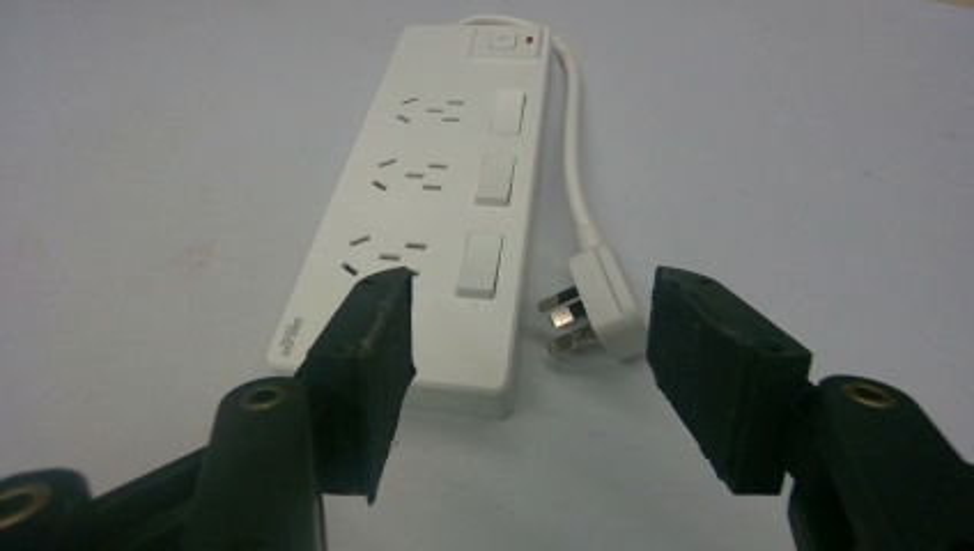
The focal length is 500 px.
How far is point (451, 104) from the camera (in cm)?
24.4
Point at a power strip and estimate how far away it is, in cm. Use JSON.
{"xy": [428, 212], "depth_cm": 20.5}
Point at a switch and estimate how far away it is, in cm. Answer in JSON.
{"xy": [481, 253], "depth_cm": 19.0}
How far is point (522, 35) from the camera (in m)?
0.269
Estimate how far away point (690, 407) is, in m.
0.085
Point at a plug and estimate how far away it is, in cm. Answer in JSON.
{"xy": [596, 301], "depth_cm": 16.8}
